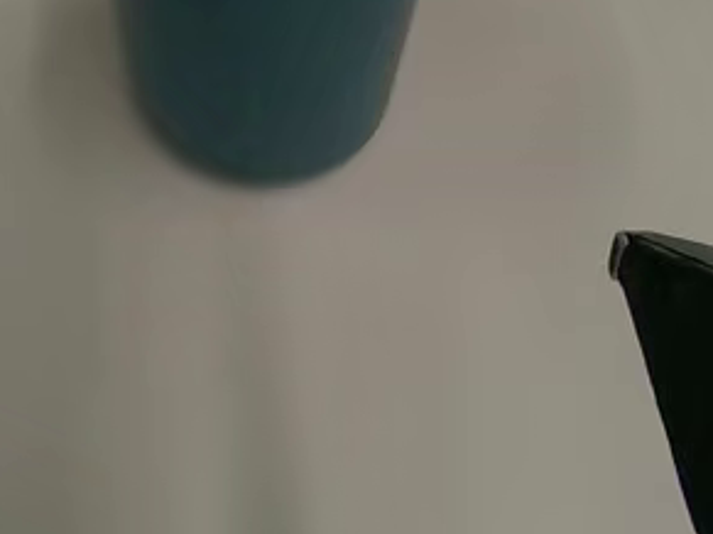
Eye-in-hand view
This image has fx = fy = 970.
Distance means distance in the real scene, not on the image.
Measured point to point, the spot at pixel 167,309 and the spot at pixel 704,420 are 16cm apart.
A string stretched from the spot at pixel 684,461 to the spot at pixel 268,84 would measure 14cm.
The extra depth of the spot at pixel 317,135 over the spot at pixel 684,461 is 13cm.
